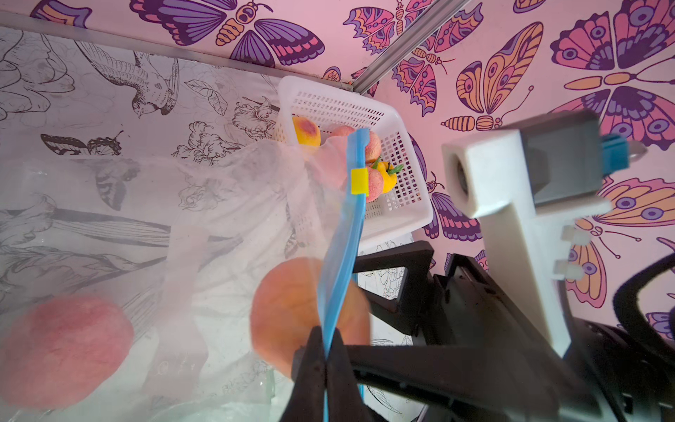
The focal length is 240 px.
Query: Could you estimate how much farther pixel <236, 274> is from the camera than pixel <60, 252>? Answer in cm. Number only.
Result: 9.9
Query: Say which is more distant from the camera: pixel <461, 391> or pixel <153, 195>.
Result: pixel <153, 195>
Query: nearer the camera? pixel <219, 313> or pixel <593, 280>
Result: pixel <219, 313>
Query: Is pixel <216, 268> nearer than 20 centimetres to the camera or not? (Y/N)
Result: N
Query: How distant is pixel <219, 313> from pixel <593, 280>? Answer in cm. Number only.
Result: 67.5
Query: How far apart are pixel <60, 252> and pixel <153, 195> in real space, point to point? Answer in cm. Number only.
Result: 9.5
